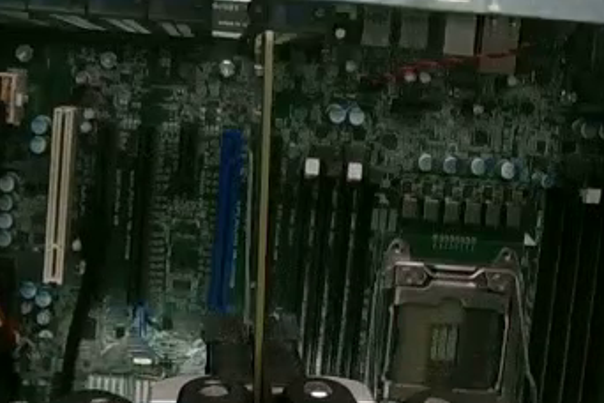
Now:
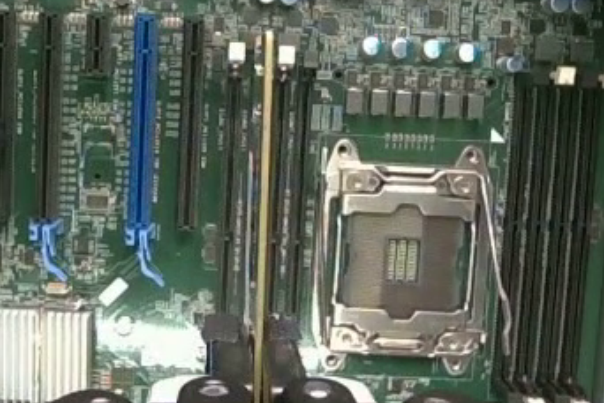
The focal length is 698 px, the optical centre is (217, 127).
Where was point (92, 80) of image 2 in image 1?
[182, 181]
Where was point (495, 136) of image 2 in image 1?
[528, 240]
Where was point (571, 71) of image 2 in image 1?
[597, 192]
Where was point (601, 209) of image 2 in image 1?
out of view
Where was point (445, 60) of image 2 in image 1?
[489, 175]
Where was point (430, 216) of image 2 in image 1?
[469, 308]
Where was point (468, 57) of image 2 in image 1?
[509, 175]
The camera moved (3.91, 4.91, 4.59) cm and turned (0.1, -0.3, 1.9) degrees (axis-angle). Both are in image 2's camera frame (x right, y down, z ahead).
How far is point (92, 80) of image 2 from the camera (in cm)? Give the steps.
Match in image 1: (182, 181)
Lens distortion: small
Corrected for the turn = (182, 181) rotated by (-0.1, 0.3, -1.9) degrees = (187, 183)
Disparity in y = 183 - 80 = 103 px
Pixels from centre = 183 - 127 = 56 px
Depth = (focal length * move down - pixels from centre * move ahead) / disparity = (698 * 4.91 - 56 * 4.59) / 103 = (3427.18 - 257.04) / 103 = 3170.14 / 103 = 30.8 cm
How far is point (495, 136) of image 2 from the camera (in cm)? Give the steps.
Match in image 1: (528, 240)
Lens distortion: small
Corrected for the turn = (528, 240) rotated by (-0.1, 0.3, -1.9) degrees = (536, 231)
Disparity in y = 231 - 136 = 95 px
Pixels from centre = 231 - 127 = 104 px
Depth = (focal length * move down - pixels from centre * move ahead) / disparity = (698 * 4.91 - 104 * 4.59) / 95 = (3427.18 - 477.36) / 95 = 2949.82 / 95 = 31.1 cm
